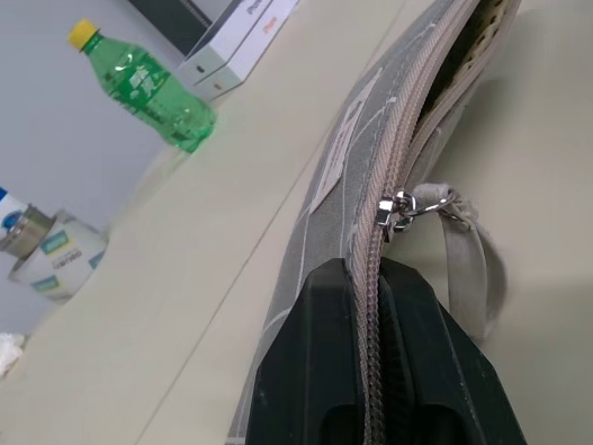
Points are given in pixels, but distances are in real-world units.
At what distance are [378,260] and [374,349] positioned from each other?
0.02 m

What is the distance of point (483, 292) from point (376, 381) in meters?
0.06

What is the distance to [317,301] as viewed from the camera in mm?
73

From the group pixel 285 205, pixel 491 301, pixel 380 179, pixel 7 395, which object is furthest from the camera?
pixel 7 395

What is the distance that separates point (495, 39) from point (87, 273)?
471 mm

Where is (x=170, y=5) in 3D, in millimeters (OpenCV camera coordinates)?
(-238, -411, 859)

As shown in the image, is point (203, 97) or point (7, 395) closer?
point (7, 395)

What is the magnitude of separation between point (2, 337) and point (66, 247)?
132 mm

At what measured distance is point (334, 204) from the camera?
0.12 meters

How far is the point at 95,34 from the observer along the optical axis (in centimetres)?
43.7

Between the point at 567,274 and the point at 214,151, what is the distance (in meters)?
0.37

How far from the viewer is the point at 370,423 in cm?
6.8

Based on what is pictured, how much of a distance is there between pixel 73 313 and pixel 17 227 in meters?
0.11

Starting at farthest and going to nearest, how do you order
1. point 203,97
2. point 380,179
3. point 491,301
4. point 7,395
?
point 203,97 → point 7,395 → point 491,301 → point 380,179

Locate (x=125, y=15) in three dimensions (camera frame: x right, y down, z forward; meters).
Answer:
(-0.324, -0.394, 0.865)

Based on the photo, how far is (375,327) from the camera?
0.244 feet

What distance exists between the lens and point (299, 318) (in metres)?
0.07

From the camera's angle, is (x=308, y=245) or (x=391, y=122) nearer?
(x=391, y=122)

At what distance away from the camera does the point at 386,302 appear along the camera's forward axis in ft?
0.24

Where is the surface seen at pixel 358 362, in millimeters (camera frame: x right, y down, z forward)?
(9, 20, 63)

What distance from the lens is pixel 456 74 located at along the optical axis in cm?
12.5

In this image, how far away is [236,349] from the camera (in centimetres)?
21.7

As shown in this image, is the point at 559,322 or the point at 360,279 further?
the point at 559,322
